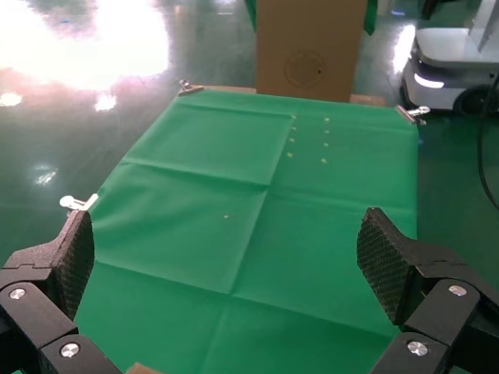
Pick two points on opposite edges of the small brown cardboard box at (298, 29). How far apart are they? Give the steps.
Real size ≈ 38.2 cm
Endpoints: (257, 25), (360, 35)
Size in the image = √((360 - 257)² + (35 - 25)²) = 103 px
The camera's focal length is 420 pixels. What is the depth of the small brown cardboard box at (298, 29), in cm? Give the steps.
Distance from the camera = focal length · real size / size in the image = 420 · 38.2 / 103 = 155.8 cm
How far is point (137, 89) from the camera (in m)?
2.42
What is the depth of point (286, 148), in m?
0.90
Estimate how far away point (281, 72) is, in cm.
169.1
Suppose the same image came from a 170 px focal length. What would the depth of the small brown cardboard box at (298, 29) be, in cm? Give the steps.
Distance from the camera = focal length · real size / size in the image = 170 · 38.2 / 103 = 63.0 cm
